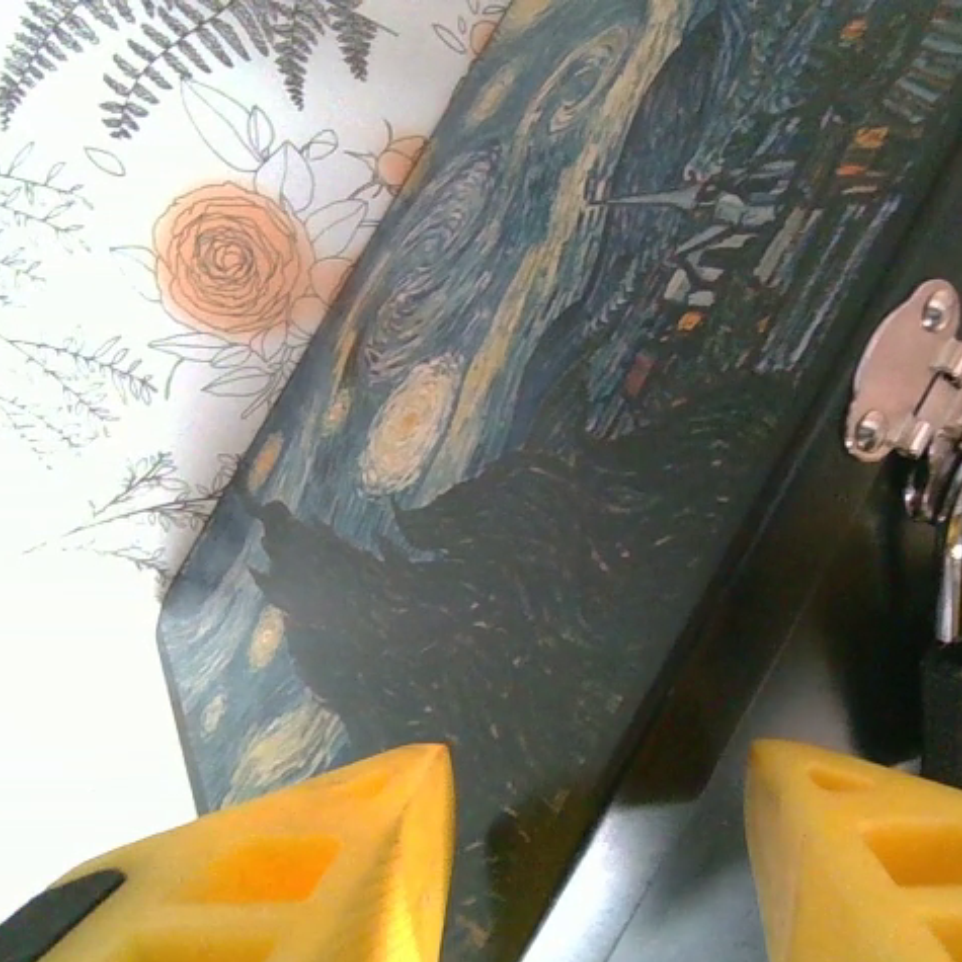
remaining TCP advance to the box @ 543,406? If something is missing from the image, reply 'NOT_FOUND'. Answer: 1.8 in.
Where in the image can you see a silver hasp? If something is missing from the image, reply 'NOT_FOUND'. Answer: 924,373
